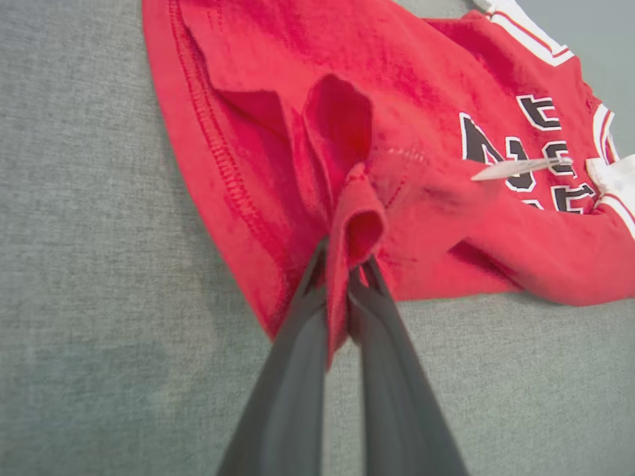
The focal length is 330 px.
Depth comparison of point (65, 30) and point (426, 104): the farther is point (426, 104).
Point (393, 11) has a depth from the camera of 176 millimetres.
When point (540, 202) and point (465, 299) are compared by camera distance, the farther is point (540, 202).
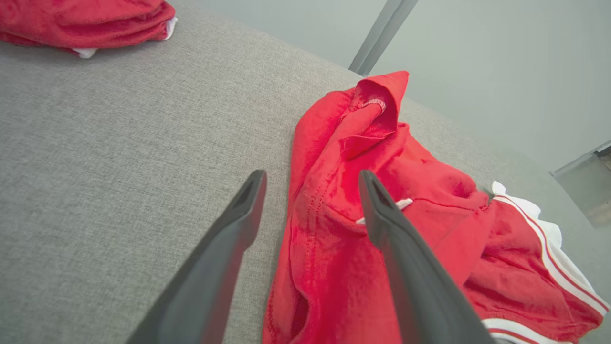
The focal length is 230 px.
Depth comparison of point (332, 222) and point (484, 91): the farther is point (484, 91).
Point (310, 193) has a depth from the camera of 148 millimetres.
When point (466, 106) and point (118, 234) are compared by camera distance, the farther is point (466, 106).
